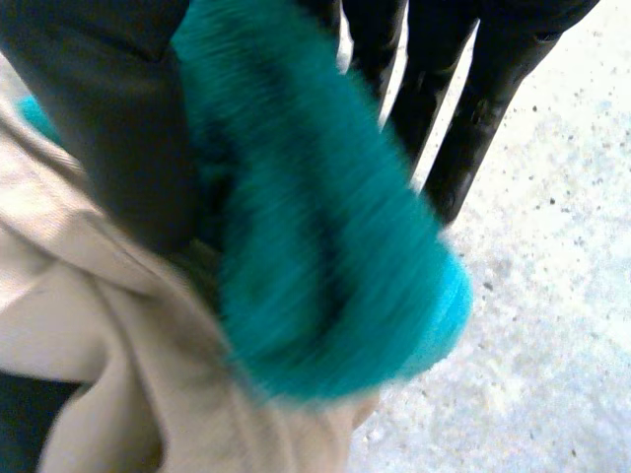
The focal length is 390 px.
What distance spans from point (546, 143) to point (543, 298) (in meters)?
0.211

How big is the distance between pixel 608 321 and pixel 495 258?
15.6 centimetres

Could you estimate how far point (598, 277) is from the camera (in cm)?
49.9

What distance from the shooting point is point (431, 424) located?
513mm

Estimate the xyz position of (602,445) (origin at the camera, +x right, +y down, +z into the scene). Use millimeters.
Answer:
(360, 263, 477)

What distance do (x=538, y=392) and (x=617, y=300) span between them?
156 millimetres

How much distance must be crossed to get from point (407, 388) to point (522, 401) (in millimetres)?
145

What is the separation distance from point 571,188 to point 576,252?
0.086 m

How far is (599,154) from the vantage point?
1.695 ft

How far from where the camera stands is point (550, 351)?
499 millimetres

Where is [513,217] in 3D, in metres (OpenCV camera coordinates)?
(0.274, -0.022, 0.526)

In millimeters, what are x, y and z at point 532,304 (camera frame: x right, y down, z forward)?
(291, 93, 509)

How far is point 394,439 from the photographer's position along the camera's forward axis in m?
0.519

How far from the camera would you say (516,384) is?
0.501m

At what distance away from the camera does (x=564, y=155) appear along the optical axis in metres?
0.524

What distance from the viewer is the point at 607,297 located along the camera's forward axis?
0.495m

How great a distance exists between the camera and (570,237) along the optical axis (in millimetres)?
511

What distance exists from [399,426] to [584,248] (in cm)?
33.9
